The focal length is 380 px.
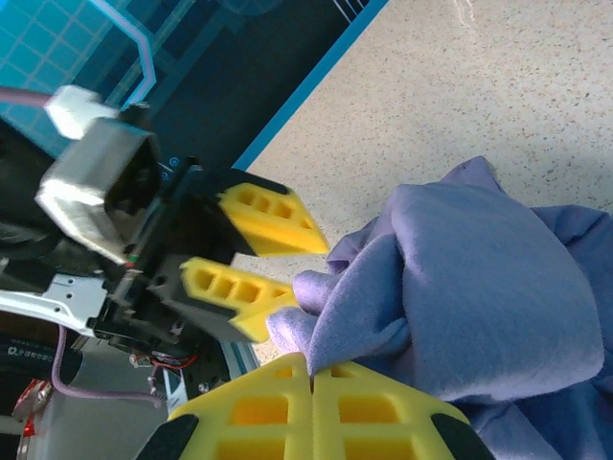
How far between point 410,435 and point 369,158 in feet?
1.51

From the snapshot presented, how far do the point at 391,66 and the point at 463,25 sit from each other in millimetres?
108

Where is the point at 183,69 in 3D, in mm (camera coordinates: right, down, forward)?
(-218, -288, 652)

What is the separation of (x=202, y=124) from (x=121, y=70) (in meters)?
0.16

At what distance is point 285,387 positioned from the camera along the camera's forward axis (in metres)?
0.07

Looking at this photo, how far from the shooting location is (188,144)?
2.356 feet

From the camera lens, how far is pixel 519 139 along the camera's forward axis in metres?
0.36

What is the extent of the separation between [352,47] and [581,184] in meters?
0.48

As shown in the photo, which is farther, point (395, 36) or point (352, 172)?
point (395, 36)

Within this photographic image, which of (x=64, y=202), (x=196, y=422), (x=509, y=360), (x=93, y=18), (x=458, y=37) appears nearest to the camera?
(x=196, y=422)

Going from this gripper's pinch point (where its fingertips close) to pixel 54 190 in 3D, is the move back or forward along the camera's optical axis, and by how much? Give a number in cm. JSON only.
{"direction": "forward", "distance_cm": 5.2}

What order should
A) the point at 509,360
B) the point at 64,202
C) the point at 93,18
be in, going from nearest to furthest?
the point at 509,360, the point at 64,202, the point at 93,18

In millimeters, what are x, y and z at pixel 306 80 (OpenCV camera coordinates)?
(-4, -302, 735)

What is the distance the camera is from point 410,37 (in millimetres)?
561

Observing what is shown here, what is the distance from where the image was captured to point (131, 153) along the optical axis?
15.5cm

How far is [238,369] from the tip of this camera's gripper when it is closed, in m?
0.41

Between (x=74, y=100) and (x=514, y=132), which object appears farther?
(x=514, y=132)

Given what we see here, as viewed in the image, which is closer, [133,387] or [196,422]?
[196,422]

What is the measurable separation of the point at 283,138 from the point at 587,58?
1.454ft

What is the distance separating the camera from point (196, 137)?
2.358ft

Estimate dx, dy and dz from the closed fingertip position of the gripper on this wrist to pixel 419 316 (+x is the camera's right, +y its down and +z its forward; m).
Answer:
(0.027, -0.013, 0.004)

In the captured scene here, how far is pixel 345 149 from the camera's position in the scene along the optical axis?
1.769 ft

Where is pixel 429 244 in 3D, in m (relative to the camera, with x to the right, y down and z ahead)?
(0.035, 0.003, 0.109)

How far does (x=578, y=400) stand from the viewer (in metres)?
0.23

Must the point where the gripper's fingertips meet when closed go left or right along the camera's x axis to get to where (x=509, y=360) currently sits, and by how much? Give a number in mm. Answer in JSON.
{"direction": "right", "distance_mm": 51}

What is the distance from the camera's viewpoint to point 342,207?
1.593 ft

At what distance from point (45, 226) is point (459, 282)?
22.7 cm
